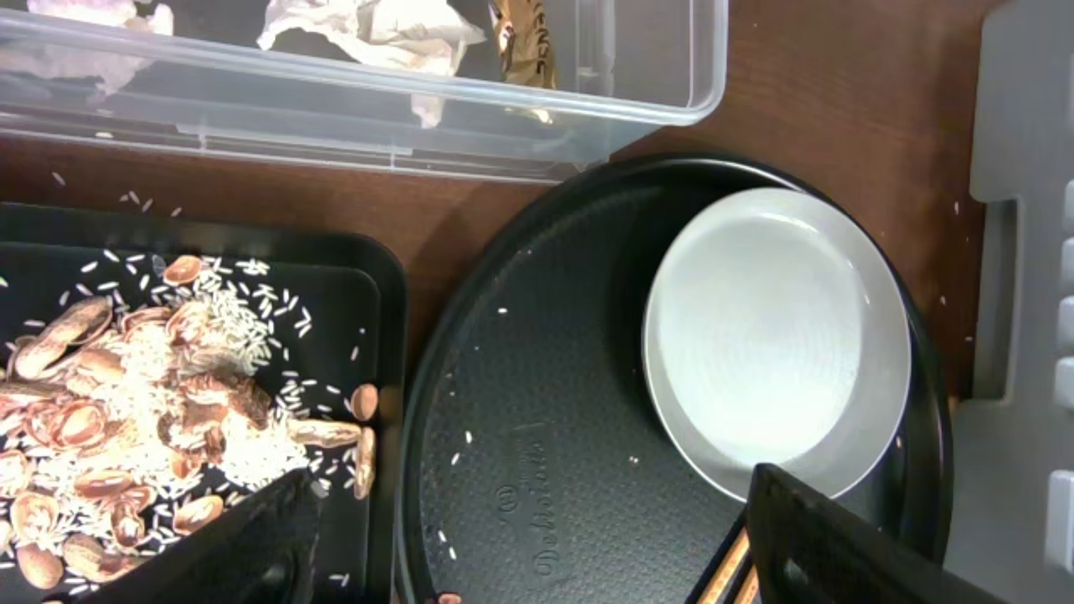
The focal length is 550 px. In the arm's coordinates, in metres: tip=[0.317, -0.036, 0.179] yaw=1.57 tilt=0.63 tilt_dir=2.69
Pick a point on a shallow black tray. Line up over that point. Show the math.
Shallow black tray: pixel (573, 509)
Where the gripper would land: (421, 406)
Gap right in the picture ≈ 0.086 m
Gap up in the picture ≈ -0.059 m
Picture right, in the arm's axes = (cos(yaw), sin(yaw)) = (cos(1.57), sin(1.57)) = (0.001, 1.000)
Picture up, in the arm's axes = (-sin(yaw), cos(yaw)) = (-1.000, 0.001)
Move = gap right × picture right + gap up × picture up = 0.086 × (0.001, 1.000) + (-0.059) × (-1.000, 0.001) = (0.059, 0.086) m
New position = tip + move = (0.317, -0.036) + (0.059, 0.086) = (0.376, 0.050) m
Distance to move = √(0.059² + 0.086²) = 0.104 m
Lined up already (within 0.02 m)? 0.104 ≥ 0.02, so no
